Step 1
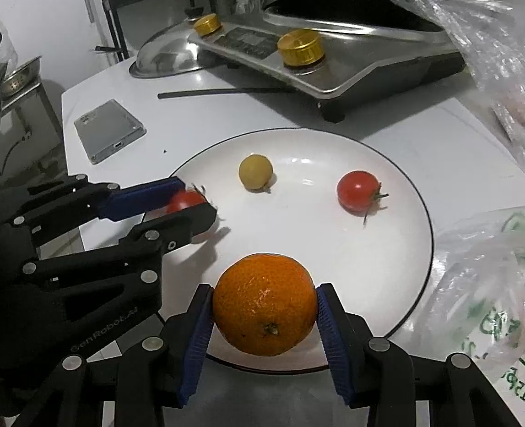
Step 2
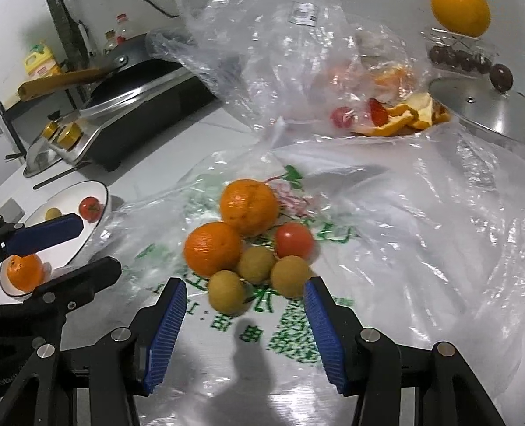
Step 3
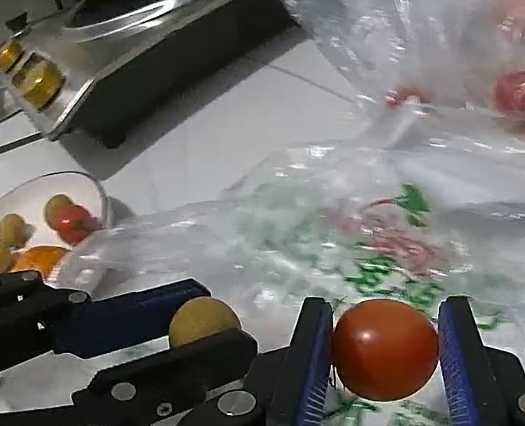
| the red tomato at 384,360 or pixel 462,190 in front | The red tomato at 384,360. |
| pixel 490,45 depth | 10 inches. |
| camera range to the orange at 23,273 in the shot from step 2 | 7 inches. |
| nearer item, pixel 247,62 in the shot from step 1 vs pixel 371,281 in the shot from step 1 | Pixel 371,281 in the shot from step 1. |
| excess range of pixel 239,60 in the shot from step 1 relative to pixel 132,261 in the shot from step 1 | 6 inches. |
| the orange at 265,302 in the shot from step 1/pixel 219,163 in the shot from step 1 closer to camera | The orange at 265,302 in the shot from step 1. |
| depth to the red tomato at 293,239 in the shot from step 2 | 7 inches. |
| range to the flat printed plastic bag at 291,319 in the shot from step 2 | 6 inches. |
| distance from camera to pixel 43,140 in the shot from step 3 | 20 inches. |
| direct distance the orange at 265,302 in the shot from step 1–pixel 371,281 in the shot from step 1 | 3 inches. |
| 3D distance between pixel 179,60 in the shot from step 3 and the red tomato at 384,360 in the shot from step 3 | 14 inches. |
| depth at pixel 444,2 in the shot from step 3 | 10 inches. |
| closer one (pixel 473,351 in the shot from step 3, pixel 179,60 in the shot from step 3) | Pixel 473,351 in the shot from step 3. |
